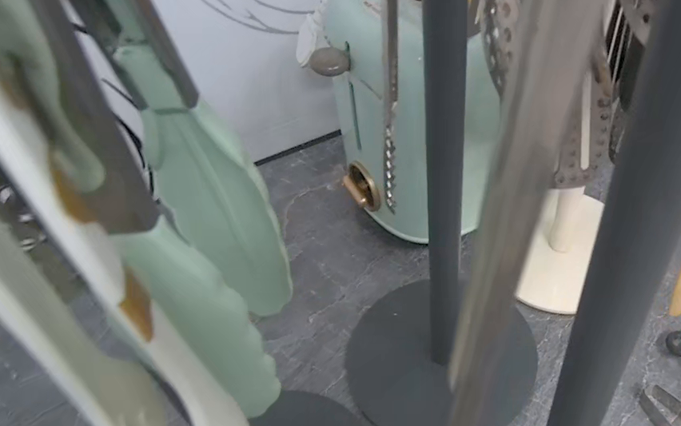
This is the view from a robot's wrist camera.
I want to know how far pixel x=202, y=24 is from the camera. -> 53.7 cm
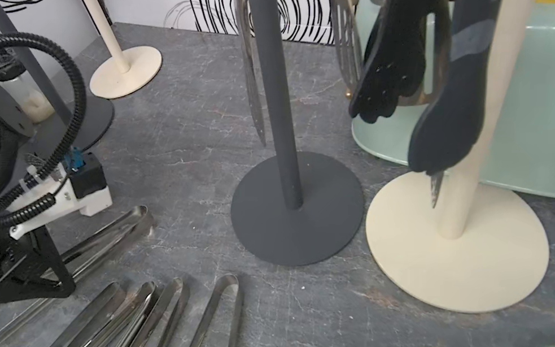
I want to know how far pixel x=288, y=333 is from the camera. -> 33.5 cm
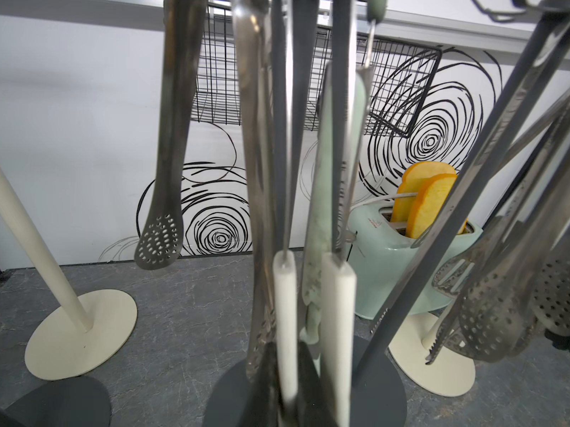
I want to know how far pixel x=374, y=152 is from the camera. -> 51.6 cm
